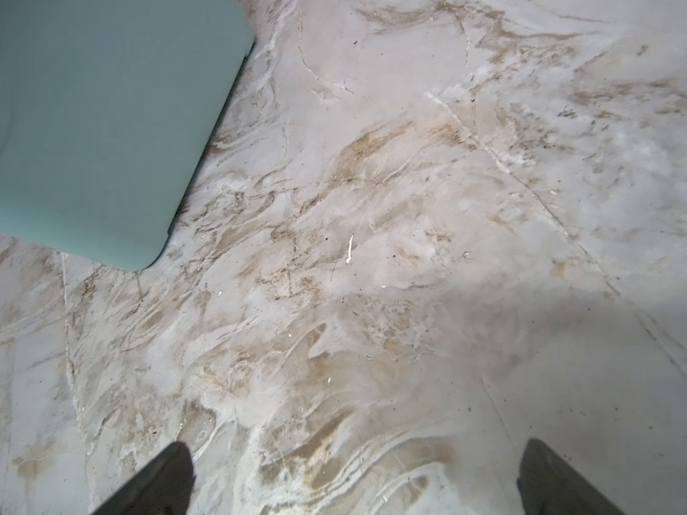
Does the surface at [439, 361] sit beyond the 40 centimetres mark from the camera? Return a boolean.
False
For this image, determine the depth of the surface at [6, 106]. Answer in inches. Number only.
8.4
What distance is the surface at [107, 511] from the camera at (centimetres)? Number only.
7.0
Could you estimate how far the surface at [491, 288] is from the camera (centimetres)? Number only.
17.6
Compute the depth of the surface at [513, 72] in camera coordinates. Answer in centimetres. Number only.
21.5
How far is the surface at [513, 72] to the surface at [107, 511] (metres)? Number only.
0.263
